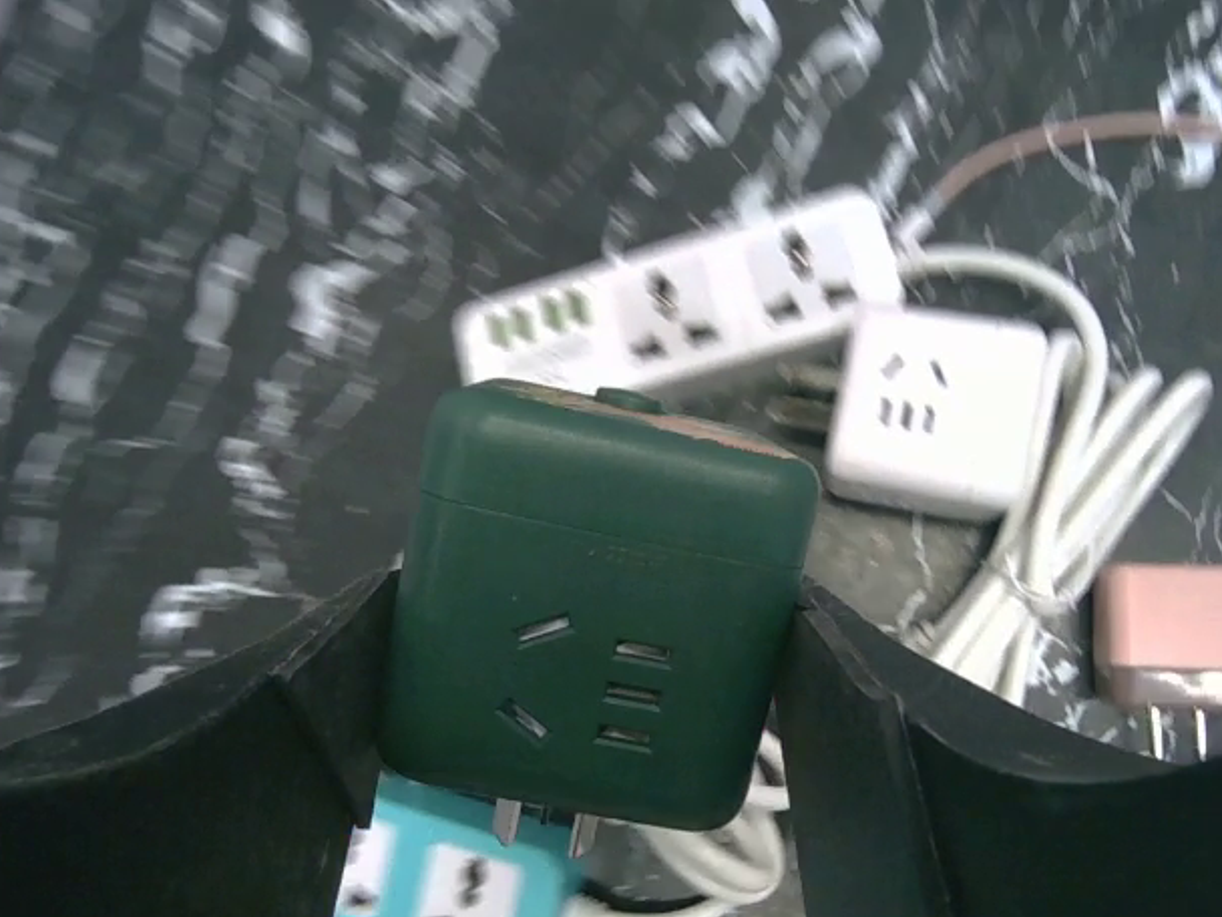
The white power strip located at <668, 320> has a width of 5.7 cm.
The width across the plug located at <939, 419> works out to 6.2 cm.
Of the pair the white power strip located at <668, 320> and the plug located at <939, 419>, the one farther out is the white power strip.
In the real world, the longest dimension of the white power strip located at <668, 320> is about 15.9 cm.
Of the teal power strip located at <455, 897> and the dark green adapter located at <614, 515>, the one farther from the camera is the teal power strip.
